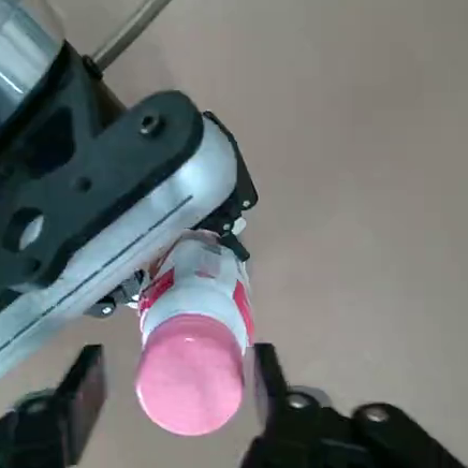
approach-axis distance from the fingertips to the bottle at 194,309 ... 0.5 in
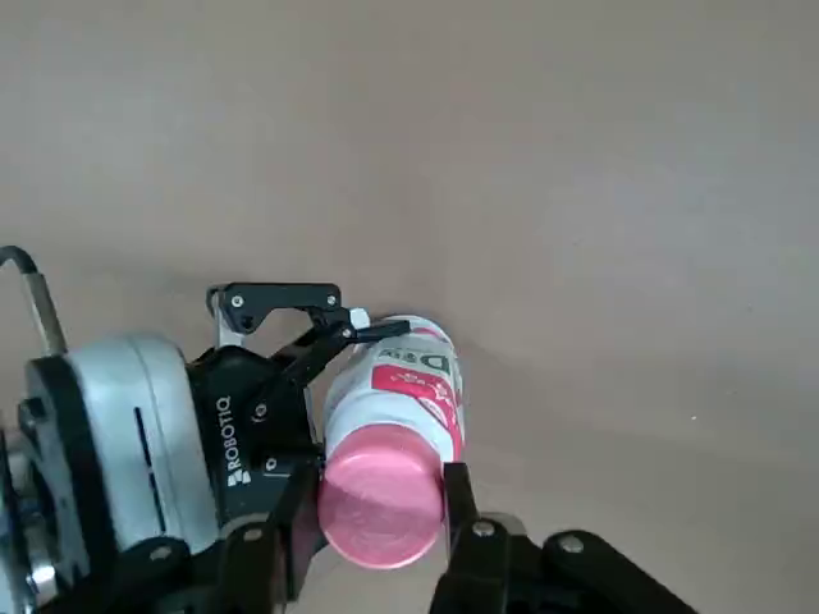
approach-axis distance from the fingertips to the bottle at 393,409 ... 0.8 in
